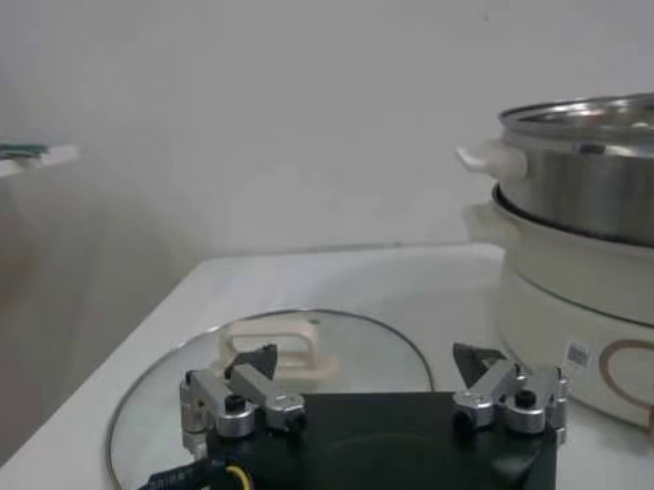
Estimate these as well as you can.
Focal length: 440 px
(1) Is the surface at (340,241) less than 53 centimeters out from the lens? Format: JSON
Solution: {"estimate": false}
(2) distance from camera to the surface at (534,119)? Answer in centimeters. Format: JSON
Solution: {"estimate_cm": 41.9}
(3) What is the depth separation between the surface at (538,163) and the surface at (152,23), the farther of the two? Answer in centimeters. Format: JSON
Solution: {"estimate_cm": 32.8}
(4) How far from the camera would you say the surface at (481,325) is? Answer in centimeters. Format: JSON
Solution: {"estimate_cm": 46.9}
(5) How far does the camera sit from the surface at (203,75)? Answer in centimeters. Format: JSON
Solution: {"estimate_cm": 65.8}
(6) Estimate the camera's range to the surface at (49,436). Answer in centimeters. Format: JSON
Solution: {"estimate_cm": 37.9}
